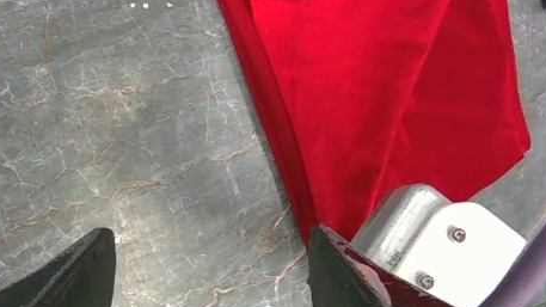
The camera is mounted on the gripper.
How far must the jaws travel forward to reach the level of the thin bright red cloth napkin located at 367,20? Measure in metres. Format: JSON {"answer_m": 0.212}
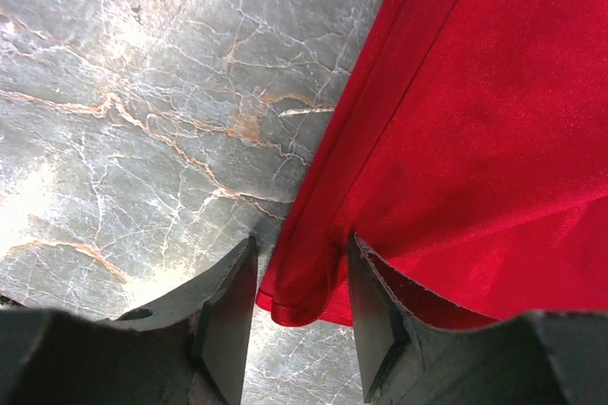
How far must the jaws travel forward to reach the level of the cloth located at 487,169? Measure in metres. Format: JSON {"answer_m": 0.014}
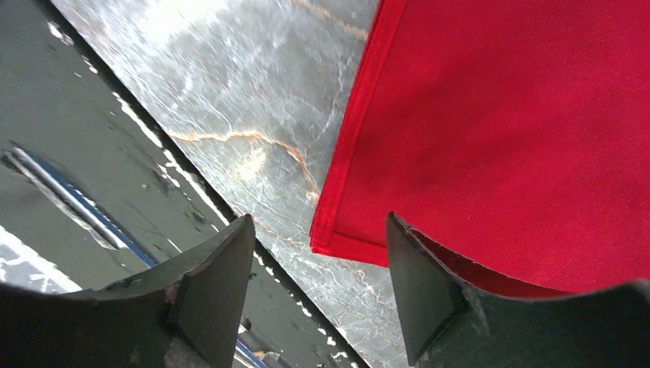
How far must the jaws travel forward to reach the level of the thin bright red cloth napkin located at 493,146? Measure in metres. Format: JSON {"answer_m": 0.030}
